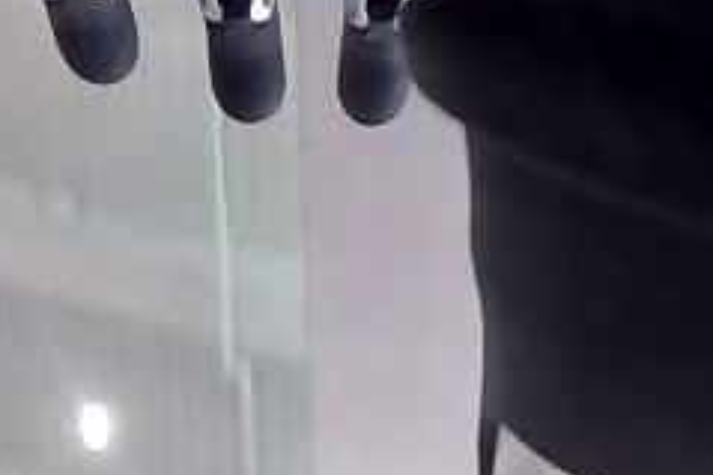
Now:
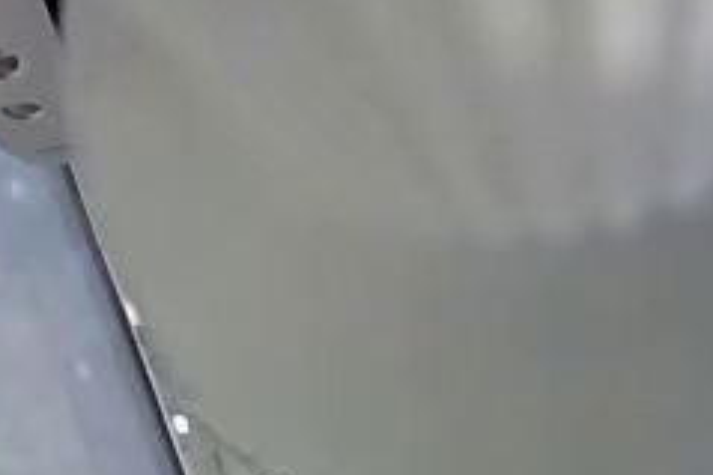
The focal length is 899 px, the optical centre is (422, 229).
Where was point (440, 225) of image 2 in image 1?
out of view
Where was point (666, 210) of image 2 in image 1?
out of view
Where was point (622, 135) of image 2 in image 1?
out of view
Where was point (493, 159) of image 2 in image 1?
out of view
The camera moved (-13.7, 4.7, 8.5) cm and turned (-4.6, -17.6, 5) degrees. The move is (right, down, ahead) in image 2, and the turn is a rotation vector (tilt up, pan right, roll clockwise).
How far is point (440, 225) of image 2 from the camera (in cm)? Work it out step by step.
In image 1: out of view, so can't triangulate
Depth by eye ≈ 8.4 cm
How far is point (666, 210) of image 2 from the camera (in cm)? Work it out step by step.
In image 1: out of view, so can't triangulate
Depth by eye ≈ 8.8 cm
